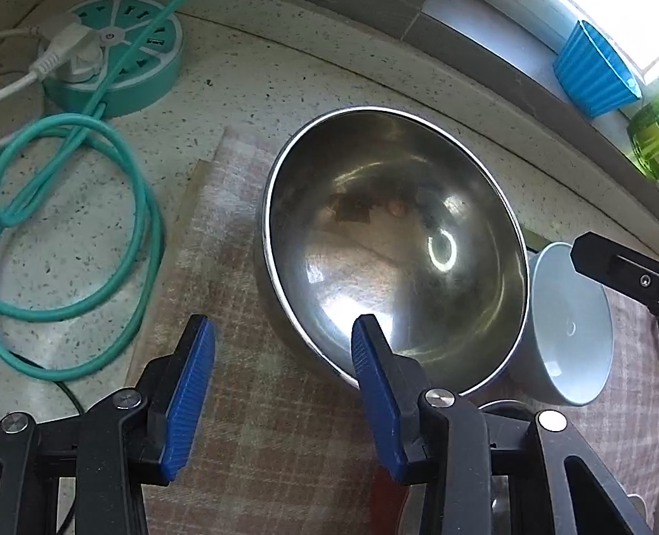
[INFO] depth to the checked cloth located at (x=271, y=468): 18 centimeters.
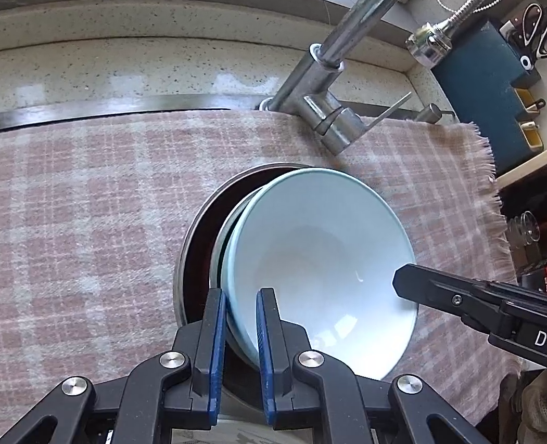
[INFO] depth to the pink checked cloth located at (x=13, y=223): 16 centimeters.
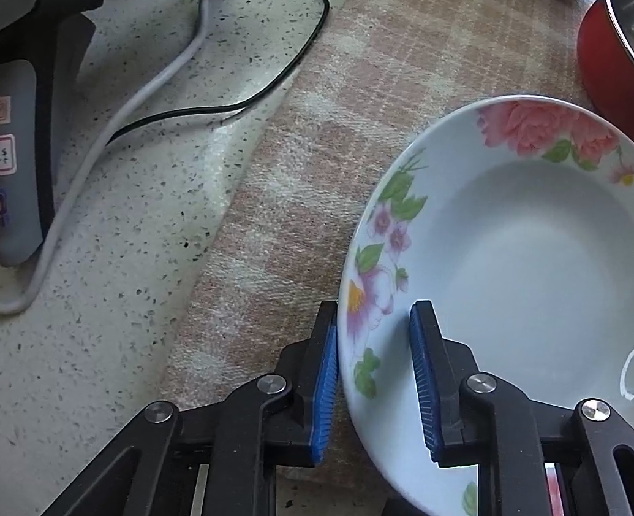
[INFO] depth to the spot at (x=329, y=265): 15 centimeters.
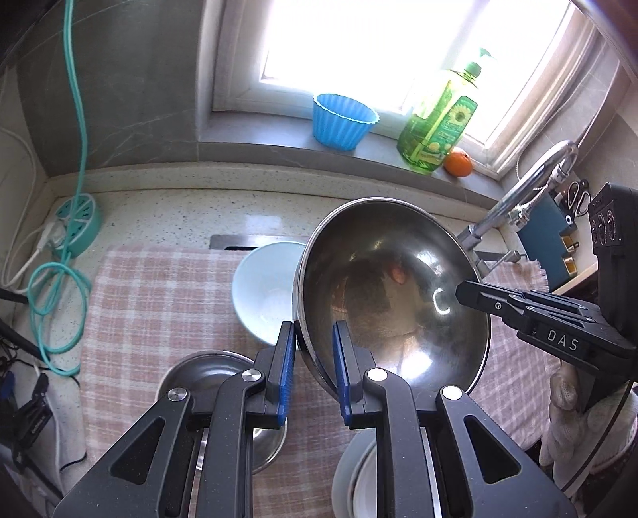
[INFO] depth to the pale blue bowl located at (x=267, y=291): 24 centimeters.
